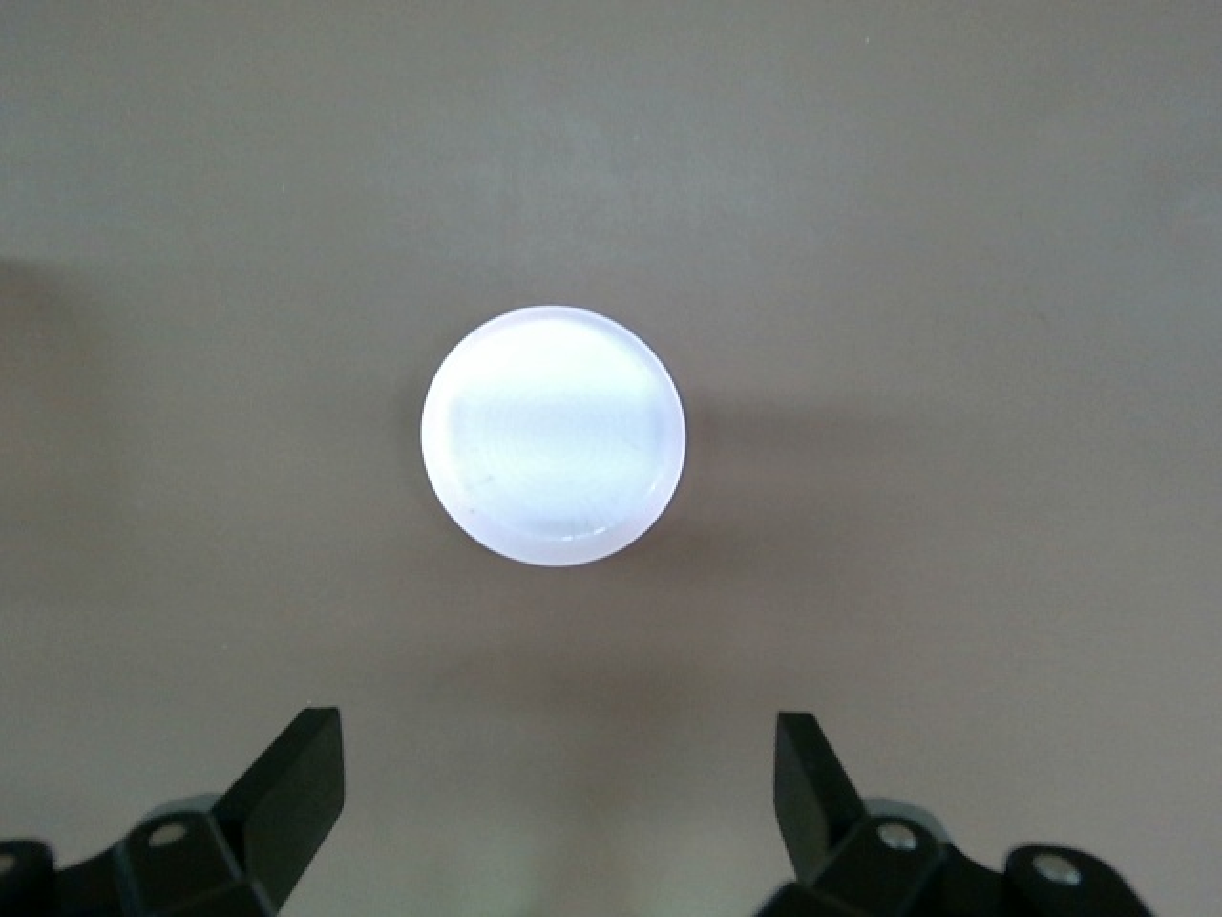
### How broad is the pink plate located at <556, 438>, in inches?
Roughly 7.3 in.

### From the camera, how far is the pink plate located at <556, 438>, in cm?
Somewhere near 53.3 cm.

